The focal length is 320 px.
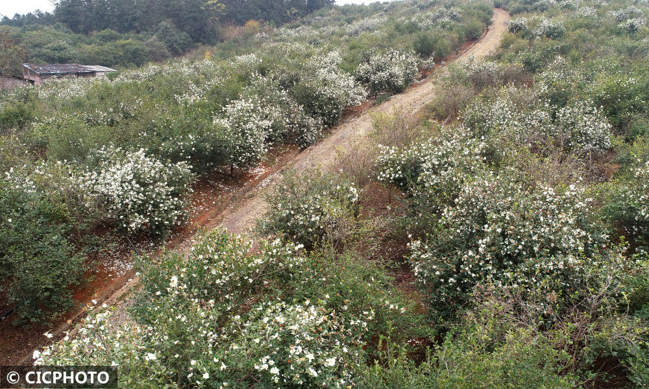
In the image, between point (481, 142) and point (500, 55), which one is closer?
point (481, 142)

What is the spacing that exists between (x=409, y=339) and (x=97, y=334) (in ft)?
17.0

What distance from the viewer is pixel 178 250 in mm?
10781

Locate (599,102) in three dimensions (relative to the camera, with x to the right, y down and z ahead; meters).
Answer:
(10.85, -3.63, 12.81)

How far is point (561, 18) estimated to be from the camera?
80.8ft

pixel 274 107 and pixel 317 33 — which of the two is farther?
pixel 317 33

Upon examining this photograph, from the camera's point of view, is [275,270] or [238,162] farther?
[238,162]

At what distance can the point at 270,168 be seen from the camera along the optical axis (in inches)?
626

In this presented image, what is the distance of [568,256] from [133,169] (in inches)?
461

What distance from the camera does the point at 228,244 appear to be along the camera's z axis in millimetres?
6953

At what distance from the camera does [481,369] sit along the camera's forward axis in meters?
3.93

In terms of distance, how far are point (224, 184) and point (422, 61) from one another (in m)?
17.9

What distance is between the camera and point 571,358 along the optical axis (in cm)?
480

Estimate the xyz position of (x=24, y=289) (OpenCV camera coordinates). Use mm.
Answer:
(-7187, 2277, 7770)

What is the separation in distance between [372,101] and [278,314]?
63.5ft

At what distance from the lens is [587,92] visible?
13.2 metres

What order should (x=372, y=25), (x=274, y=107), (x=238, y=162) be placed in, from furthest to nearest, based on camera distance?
(x=372, y=25) → (x=274, y=107) → (x=238, y=162)

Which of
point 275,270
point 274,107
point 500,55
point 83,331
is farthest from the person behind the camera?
point 500,55

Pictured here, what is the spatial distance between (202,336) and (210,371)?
0.49 m

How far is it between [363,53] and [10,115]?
71.7ft

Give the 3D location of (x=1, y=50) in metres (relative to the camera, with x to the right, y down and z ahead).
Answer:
(-30.85, -13.80, 31.00)

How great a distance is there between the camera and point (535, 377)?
3844 millimetres

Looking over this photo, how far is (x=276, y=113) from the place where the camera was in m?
16.6
